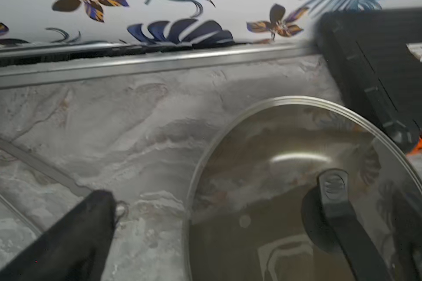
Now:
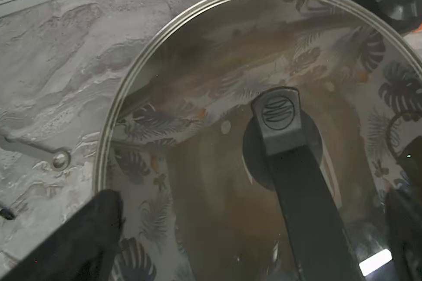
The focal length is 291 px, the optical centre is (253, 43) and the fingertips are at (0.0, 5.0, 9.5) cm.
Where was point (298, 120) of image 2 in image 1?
[346, 196]
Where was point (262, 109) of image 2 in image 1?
[324, 182]
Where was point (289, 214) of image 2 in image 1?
[351, 258]
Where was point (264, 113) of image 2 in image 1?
[325, 185]
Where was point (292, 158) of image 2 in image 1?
[344, 221]
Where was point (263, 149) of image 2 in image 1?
[322, 212]
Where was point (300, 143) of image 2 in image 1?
[348, 212]
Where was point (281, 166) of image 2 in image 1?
[339, 225]
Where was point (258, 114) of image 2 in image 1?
[321, 185]
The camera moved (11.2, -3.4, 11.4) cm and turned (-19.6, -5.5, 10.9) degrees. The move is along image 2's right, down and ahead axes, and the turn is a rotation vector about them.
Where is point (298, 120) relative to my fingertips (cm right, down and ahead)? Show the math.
Same point in image 1: (346, 196)
Lens distortion: small
Without the rotation = (346, 196) rotated by (19.6, 5.5, -10.9) degrees = (384, 68)
Parallax in x = 384 − 298 = 86 px
Pixels from centre = 384 − 253 = 131 px
Depth = (focal length × move right − pixels from centre × move ahead) / parallax = (291 × 11.2 − 131 × 11.4) / 86 = (3259.2 − 1493.4) / 86 = 1765.8 / 86 = 20.5 cm
Right of the camera ≈ 3.2 cm
Down from the camera ≈ 5.1 cm
From the fingertips = (right, down, depth) − fingertips = (3.2, 5.1, 20.5) − (0.0, 5.0, 9.5) = (3.2, 0.1, 11.0) cm
Between the fingers? no
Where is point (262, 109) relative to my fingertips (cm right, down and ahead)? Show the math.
Same point in image 1: (324, 182)
Lens distortion: small
Without the rotation = (324, 182) rotated by (19.6, 5.5, -10.9) degrees = (362, 59)
Parallax in x = 362 − 262 = 100 px
Pixels from centre = 362 − 253 = 109 px
Depth = (focal length × move right − pixels from centre × move ahead) / parallax = (291 × 11.2 − 109 × 11.4) / 100 = (3259.2 − 1242.6) / 100 = 2016.6 / 100 = 20.2 cm
Right of the camera ≈ 0.6 cm
Down from the camera ≈ 4.3 cm
From the fingertips = (right, down, depth) − fingertips = (0.6, 4.3, 20.2) − (0.0, 5.0, 9.5) = (0.6, -0.7, 10.7) cm
Between the fingers? no
